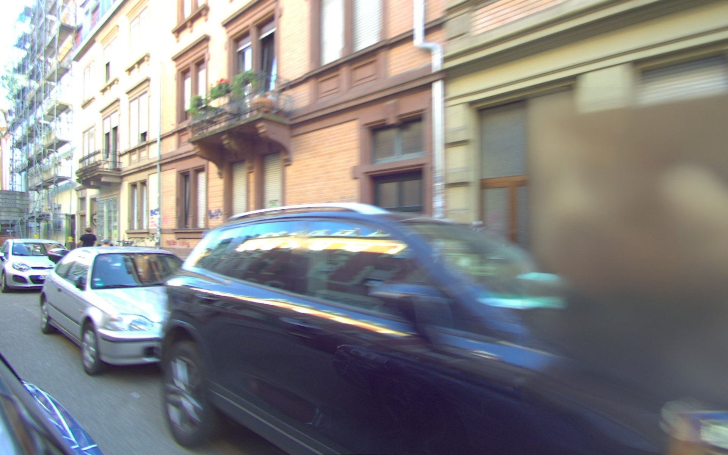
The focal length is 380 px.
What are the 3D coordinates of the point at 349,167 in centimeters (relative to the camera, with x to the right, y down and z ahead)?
(-19, -117, 774)

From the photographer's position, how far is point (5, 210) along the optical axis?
83.4ft

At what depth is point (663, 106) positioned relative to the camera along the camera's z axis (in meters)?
4.72

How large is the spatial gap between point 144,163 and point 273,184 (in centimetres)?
818

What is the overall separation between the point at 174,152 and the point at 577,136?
12112 mm

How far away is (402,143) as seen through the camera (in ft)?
23.4

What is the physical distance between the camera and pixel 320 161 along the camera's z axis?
8320 mm

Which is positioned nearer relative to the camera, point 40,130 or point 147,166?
point 147,166

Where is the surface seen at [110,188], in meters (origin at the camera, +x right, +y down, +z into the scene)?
(-11.42, -1.68, 17.45)

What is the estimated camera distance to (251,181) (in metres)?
10.0

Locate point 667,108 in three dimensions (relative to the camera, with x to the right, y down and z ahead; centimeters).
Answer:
(382, -141, 467)

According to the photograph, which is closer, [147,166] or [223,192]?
[223,192]

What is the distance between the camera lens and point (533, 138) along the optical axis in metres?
5.72

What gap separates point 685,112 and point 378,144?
479cm

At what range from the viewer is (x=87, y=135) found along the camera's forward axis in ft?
66.4

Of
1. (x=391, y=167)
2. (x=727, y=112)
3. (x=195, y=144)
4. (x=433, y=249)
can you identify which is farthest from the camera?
(x=195, y=144)

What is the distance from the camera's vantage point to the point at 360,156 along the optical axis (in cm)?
748

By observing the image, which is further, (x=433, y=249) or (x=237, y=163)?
(x=237, y=163)

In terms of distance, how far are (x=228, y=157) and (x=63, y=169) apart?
63.4 ft

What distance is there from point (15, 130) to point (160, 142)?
33.4 meters

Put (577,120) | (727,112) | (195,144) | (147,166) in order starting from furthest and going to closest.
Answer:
1. (147,166)
2. (195,144)
3. (577,120)
4. (727,112)

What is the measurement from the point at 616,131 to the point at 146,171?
15.1 meters

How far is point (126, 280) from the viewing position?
6594 mm
